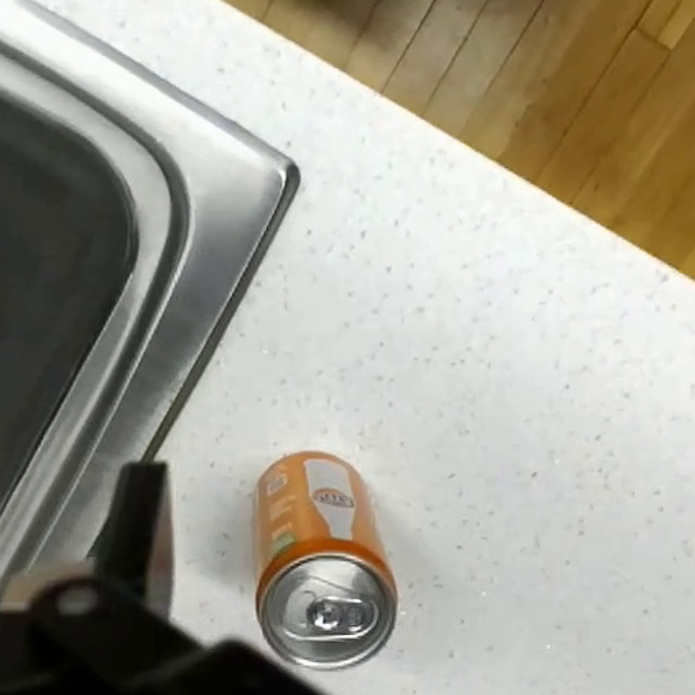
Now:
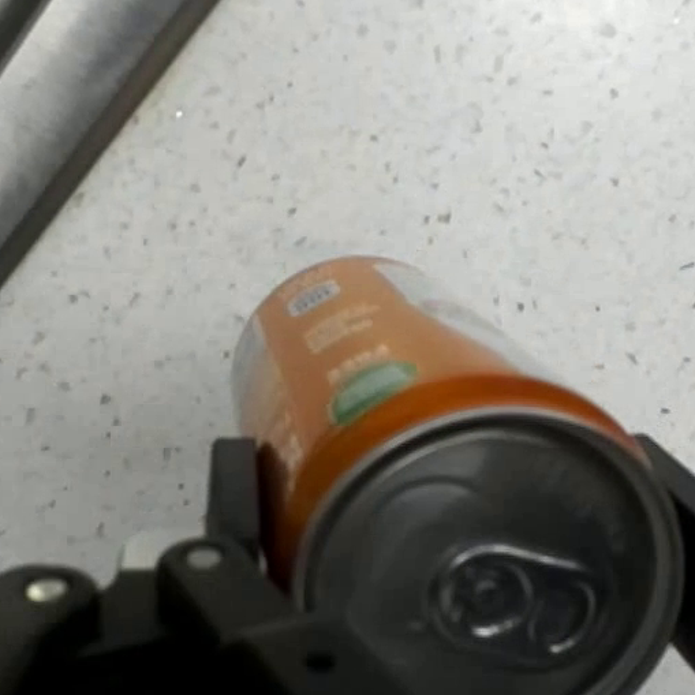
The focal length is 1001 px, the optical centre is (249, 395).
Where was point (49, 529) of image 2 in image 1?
hidden
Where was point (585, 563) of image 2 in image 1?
moved
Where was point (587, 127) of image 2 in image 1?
[370, 419]
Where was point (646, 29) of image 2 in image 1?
[388, 369]
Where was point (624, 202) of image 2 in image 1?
[400, 450]
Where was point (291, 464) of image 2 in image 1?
moved
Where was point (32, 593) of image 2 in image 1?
on the gripper
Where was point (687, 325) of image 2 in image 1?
[452, 503]
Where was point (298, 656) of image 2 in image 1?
on the gripper
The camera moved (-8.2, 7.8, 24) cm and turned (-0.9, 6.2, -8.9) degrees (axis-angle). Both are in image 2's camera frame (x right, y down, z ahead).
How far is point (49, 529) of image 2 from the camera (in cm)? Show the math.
Match in image 1: hidden, so can't triangulate
Depth ≈ 28.2 cm
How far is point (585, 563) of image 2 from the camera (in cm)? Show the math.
Match in image 1: it moved, so can't triangulate
Depth ≈ 14.0 cm
